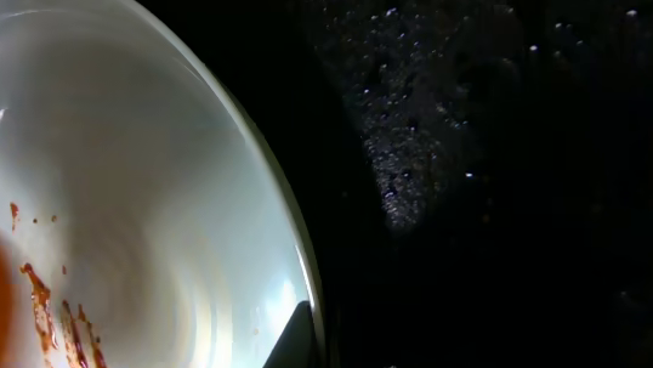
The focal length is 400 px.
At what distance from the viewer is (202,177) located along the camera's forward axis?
10.3 centimetres

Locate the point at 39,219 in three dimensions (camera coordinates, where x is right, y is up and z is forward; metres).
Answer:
(-0.100, -0.012, 0.134)

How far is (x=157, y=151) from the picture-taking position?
108 mm

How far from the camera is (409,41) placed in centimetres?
8.0

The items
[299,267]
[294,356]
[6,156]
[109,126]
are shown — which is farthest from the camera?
[6,156]

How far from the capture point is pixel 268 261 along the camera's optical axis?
0.097 m

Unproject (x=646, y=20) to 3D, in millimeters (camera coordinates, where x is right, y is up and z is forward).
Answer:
(52, 27, 65)

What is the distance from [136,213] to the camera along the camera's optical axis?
11.5 cm

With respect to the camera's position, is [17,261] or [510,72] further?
[17,261]

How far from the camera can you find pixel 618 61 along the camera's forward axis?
0.219ft

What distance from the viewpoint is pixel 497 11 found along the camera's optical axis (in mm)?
73

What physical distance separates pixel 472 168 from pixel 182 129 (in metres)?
0.072

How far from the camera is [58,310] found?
0.135 metres

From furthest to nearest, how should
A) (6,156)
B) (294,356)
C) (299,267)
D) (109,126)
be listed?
(6,156)
(109,126)
(299,267)
(294,356)

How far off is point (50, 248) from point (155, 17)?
0.090 m

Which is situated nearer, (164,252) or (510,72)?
(510,72)

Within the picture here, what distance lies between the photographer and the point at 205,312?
10.9cm

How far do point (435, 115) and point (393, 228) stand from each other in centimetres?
2.5

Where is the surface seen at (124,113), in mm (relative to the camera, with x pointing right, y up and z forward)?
(-58, 20, 111)

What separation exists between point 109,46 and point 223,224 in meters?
0.058

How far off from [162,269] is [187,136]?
41 mm

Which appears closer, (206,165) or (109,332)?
(206,165)
